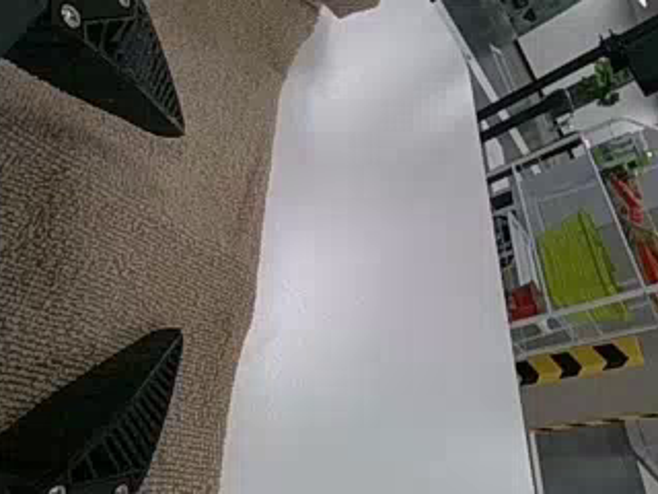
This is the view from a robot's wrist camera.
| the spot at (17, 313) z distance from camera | 145 mm |
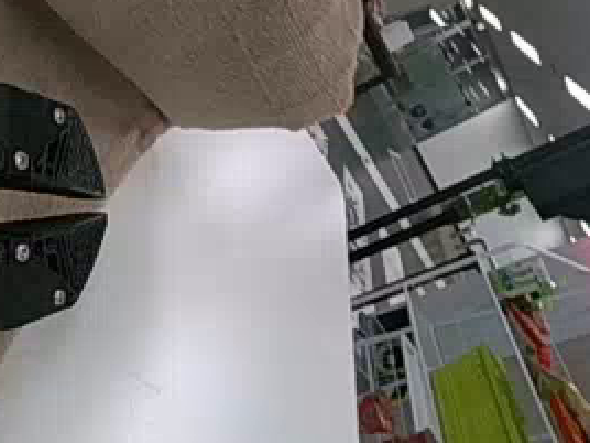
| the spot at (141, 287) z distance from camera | 304 mm |
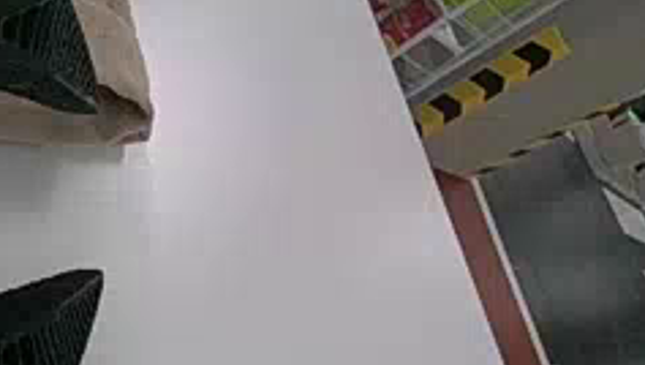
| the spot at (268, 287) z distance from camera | 328 mm |
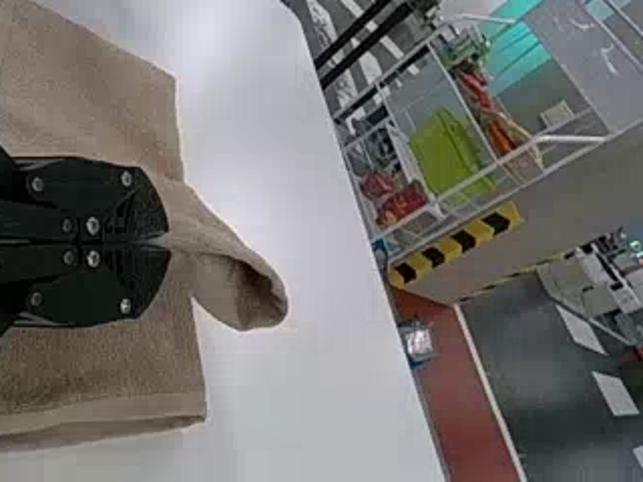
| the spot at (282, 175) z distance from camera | 614 mm |
